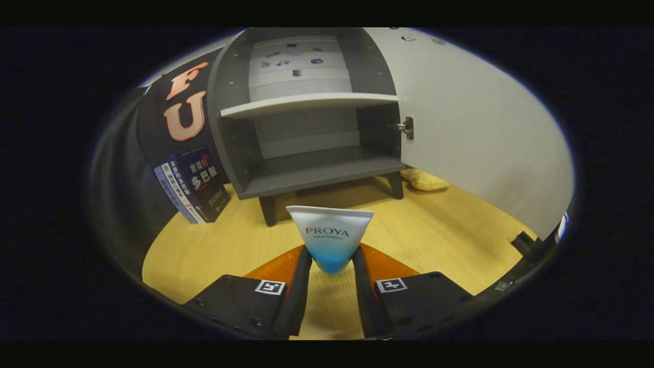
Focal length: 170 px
Given 100 centimetres, is the spot at (357, 119) nearer the camera than that? (Y/N)

Y.

Given 26 centimetres, is the open grey cabinet located at (307, 173) nearer the camera than that? (Y/N)

N.

Given 58 centimetres, is the spot at (376, 240) nearer the camera than that? (Y/N)

Y.

